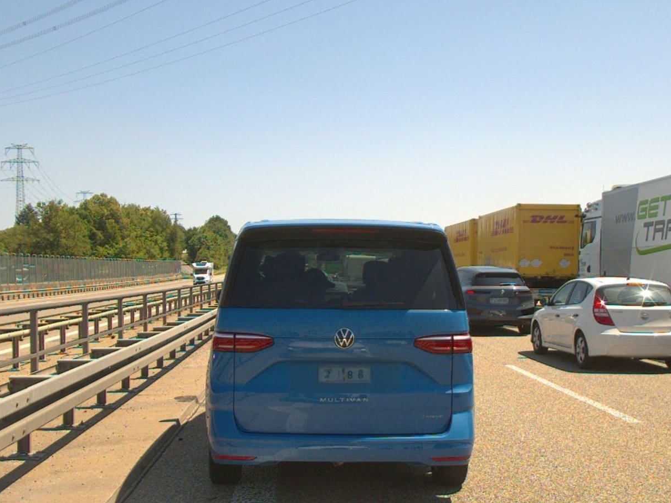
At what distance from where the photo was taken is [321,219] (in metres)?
6.51

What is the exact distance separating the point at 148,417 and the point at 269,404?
3511 mm

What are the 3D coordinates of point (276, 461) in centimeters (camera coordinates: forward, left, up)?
(568, 38, -128)

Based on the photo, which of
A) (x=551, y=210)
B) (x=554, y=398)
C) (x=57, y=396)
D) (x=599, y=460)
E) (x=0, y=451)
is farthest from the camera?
(x=551, y=210)

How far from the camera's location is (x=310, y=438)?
229 inches

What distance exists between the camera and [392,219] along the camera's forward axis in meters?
6.42

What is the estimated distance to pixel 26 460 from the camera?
269 inches

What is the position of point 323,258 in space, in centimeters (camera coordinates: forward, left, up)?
(591, 8, -5)

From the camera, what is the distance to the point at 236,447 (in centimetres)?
577

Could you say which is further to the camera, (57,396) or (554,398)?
(554,398)

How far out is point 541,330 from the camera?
57.5 ft

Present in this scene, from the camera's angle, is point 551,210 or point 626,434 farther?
point 551,210

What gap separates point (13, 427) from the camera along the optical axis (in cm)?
555

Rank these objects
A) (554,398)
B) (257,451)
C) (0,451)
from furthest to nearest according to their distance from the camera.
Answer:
1. (554,398)
2. (257,451)
3. (0,451)

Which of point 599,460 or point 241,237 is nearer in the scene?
point 241,237

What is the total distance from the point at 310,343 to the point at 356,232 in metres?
0.76

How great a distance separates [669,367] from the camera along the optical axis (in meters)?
15.2

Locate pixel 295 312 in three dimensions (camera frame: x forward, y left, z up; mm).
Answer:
(5807, 260, -375)

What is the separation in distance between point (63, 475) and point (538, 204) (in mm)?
30153

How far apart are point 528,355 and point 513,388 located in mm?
5123

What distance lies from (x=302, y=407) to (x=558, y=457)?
109 inches

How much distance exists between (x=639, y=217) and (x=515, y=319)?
3.83 metres

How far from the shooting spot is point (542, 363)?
15.7 m
